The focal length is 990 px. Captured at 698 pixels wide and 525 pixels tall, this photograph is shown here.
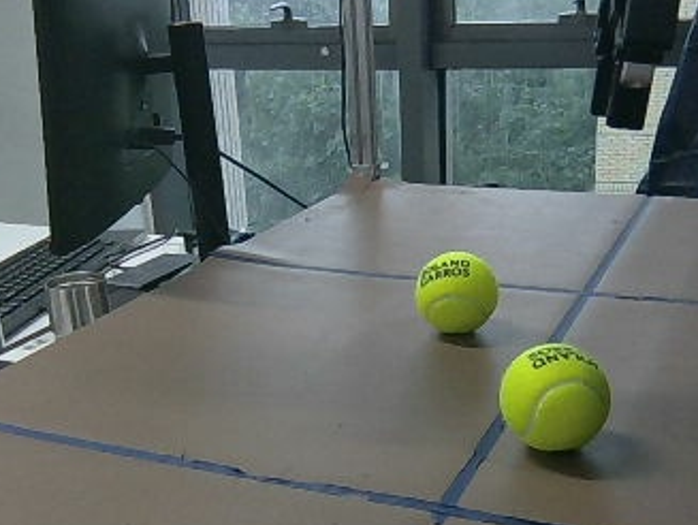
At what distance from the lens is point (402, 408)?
0.690 meters

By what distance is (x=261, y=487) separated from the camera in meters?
0.590

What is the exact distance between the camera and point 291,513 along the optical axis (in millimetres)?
561

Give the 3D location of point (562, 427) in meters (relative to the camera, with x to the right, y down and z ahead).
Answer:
(0.129, 0.100, 0.589)

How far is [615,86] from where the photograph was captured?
1.652ft

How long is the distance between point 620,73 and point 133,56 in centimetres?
77.9

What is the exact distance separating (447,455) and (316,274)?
0.416 metres

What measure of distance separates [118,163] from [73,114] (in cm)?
12.9

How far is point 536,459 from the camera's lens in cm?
60.7

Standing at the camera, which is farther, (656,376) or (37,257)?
(37,257)

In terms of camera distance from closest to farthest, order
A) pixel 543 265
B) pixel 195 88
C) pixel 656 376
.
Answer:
1. pixel 656 376
2. pixel 543 265
3. pixel 195 88

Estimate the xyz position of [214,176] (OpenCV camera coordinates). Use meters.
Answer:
(-0.162, -0.104, 1.220)

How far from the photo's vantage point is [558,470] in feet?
1.938

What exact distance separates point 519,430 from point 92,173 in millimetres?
611

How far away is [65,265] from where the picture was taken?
1.375 metres

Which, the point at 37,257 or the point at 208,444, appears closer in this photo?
the point at 208,444

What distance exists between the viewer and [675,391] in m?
0.693

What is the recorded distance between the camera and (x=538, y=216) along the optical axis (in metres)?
1.183

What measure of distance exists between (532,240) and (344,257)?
0.687 ft

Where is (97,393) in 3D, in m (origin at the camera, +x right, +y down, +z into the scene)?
(-0.188, 0.098, 0.741)

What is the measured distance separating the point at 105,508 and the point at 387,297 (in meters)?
0.404

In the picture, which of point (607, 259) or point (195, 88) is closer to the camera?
point (607, 259)

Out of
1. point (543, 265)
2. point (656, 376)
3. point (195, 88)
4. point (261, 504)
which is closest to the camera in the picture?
point (261, 504)
